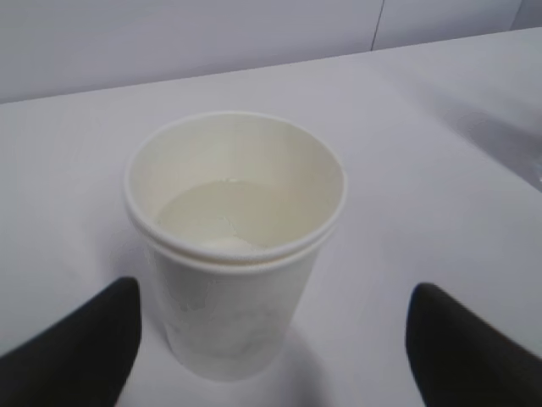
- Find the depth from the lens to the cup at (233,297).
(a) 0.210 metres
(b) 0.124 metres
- b
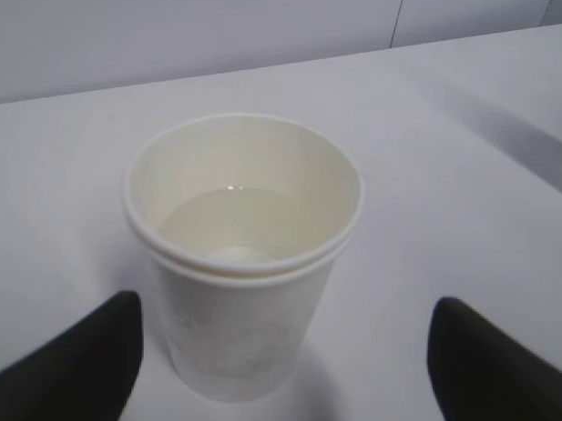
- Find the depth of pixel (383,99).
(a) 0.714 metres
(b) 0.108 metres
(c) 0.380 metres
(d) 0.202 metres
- c
